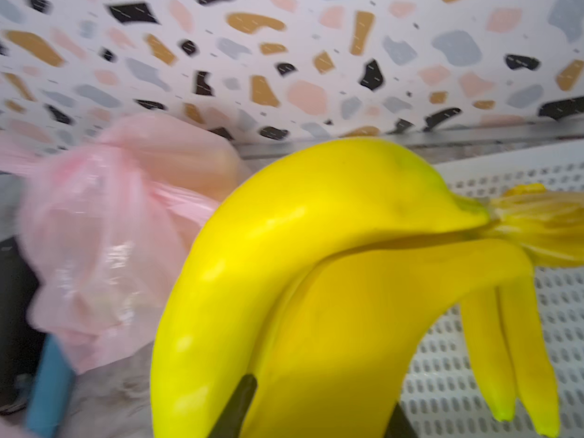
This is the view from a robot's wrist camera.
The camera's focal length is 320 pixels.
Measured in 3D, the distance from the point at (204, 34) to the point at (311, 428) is 410 millimeters.
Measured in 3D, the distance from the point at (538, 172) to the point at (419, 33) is 182 millimeters.
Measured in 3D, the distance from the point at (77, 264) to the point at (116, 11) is 268 millimeters.
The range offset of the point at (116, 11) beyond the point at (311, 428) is 308 millimeters.
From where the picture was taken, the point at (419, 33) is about 329 millimeters away.
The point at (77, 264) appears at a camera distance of 299 millimeters.
